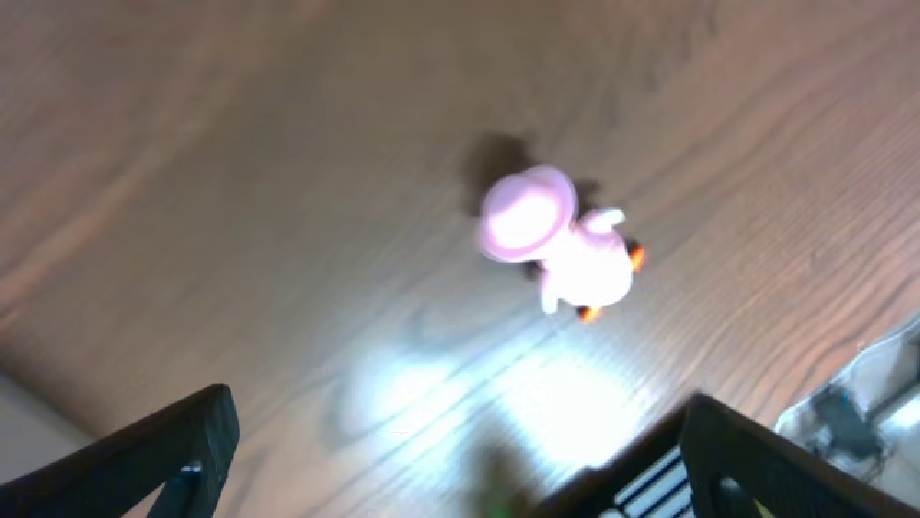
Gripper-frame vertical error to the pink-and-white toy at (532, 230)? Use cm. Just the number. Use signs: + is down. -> 2.7
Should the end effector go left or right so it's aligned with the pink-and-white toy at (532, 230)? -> right
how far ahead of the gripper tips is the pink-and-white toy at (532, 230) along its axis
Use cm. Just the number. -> 17.9
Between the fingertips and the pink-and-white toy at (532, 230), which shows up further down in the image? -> the fingertips
